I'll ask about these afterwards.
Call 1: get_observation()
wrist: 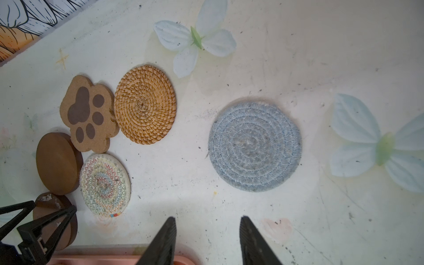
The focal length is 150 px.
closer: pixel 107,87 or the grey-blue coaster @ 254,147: The grey-blue coaster @ 254,147.
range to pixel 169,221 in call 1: 0.090m.
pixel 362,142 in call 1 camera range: 0.155m.
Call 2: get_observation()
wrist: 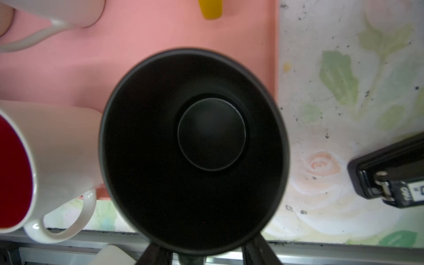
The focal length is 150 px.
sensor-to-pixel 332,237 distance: 0.165m.
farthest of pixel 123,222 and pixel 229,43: Pixel 123,222.
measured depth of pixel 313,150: 0.147m.
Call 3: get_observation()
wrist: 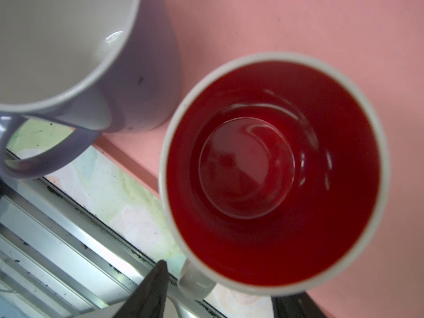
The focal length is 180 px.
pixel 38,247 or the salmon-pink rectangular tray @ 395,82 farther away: Pixel 38,247.
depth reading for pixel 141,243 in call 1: 0.246m.
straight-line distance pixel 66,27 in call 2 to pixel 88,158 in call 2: 0.117m.
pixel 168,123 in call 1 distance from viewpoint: 0.209m.
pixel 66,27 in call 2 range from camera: 0.138m.
